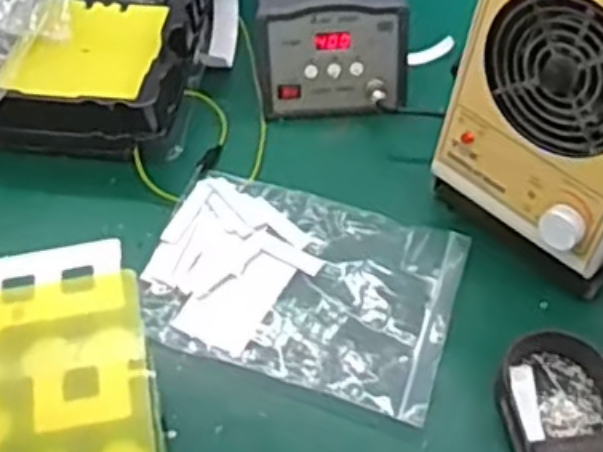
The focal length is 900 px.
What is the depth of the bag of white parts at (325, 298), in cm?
68.6
